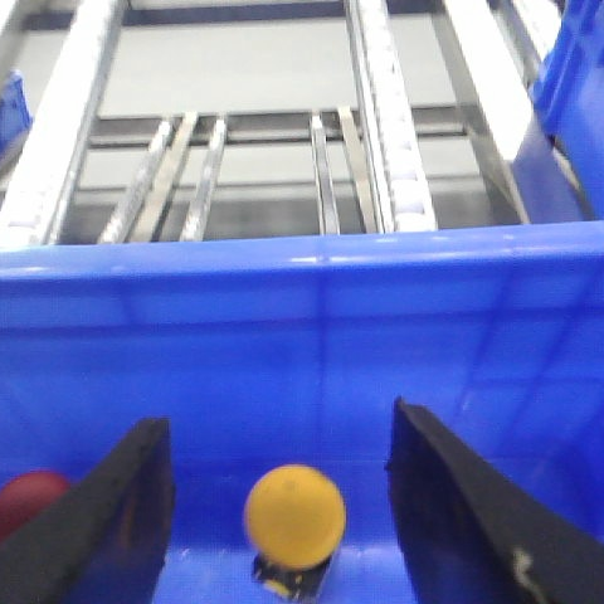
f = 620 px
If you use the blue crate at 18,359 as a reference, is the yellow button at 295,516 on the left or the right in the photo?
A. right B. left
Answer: A.
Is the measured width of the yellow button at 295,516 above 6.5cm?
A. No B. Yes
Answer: A.
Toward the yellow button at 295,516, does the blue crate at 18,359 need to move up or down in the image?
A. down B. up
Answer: A.
